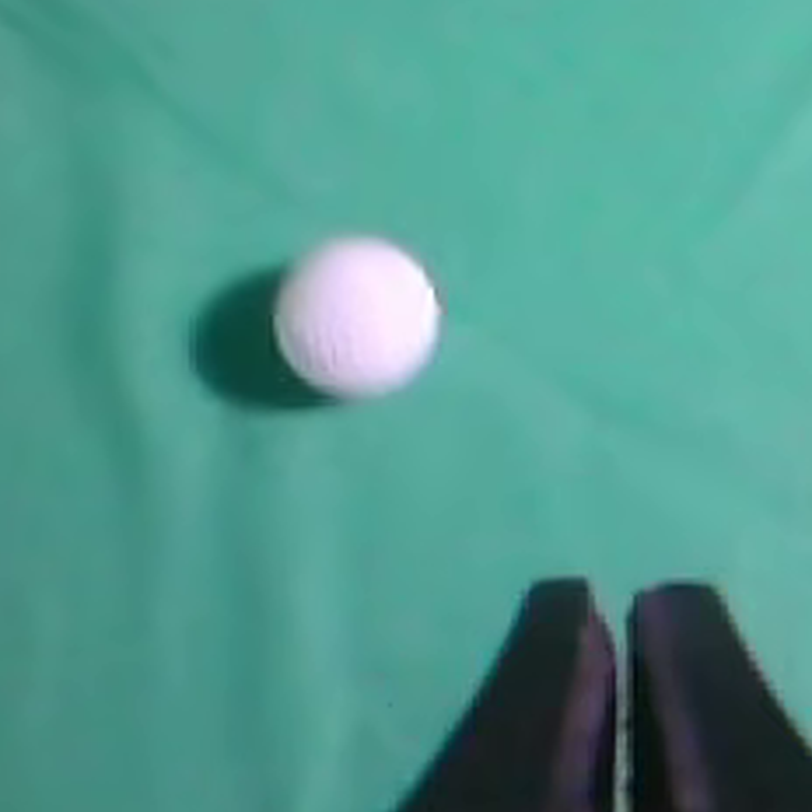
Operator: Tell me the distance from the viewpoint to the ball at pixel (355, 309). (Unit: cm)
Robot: About 41.9 cm
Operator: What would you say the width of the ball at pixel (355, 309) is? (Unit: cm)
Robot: About 4.1 cm
